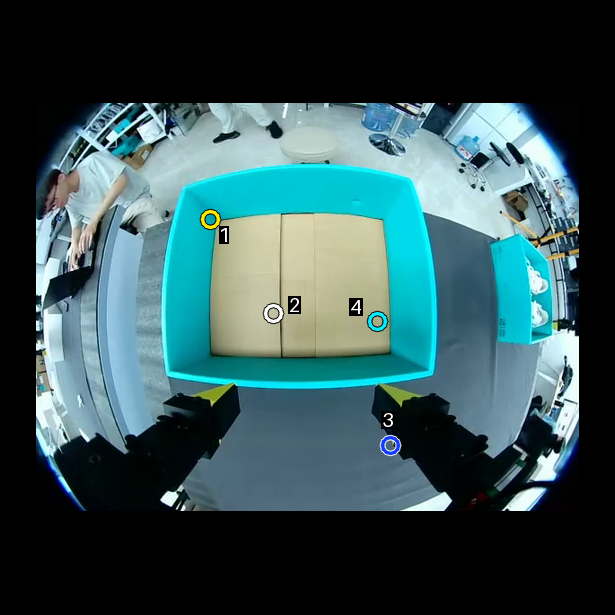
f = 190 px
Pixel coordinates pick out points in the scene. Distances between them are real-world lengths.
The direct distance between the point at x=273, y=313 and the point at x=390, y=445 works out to 16 in.
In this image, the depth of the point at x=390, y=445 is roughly 13 in.
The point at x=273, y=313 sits 13 in from the camera.
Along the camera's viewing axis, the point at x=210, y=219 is 13 in out.
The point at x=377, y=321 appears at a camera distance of 14 in.
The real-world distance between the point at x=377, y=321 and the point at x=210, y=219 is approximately 15 in.
